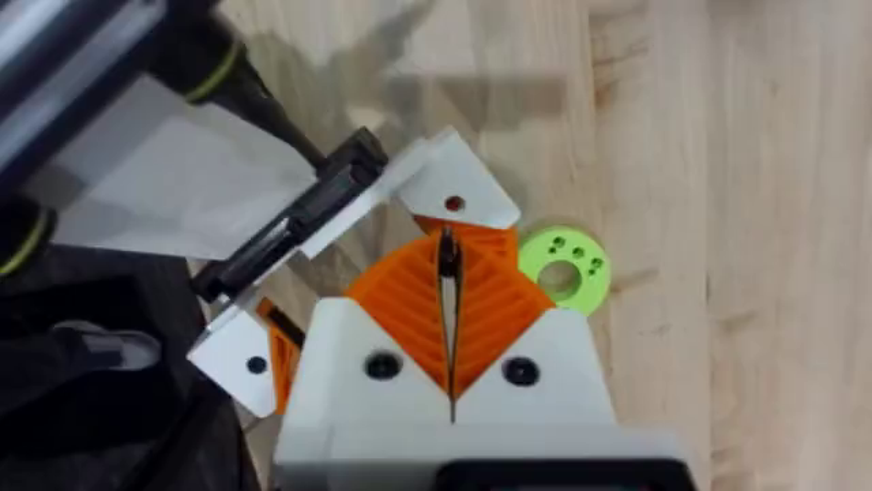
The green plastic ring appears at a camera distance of 41.3 cm.
